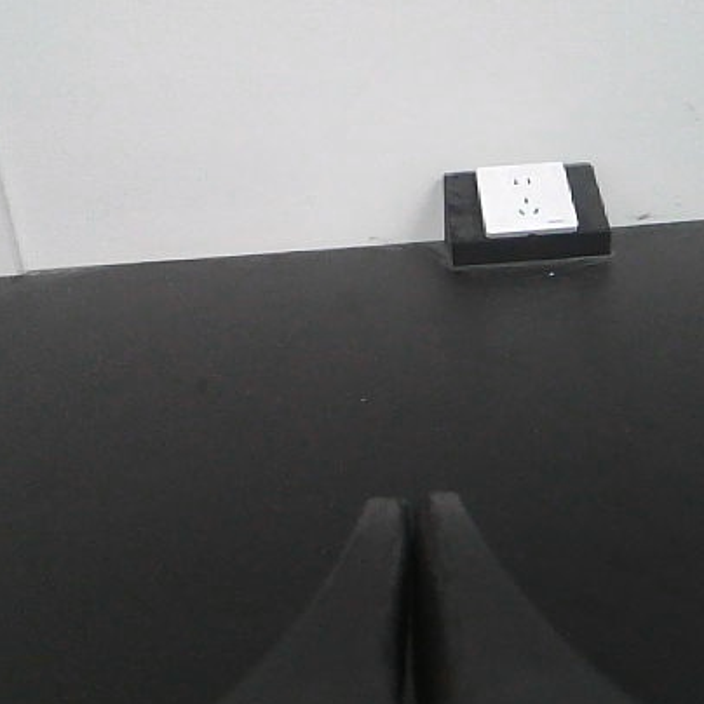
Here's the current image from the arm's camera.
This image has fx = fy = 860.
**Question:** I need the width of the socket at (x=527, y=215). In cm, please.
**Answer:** 8.4

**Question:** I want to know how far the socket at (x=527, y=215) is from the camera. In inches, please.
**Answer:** 30.9

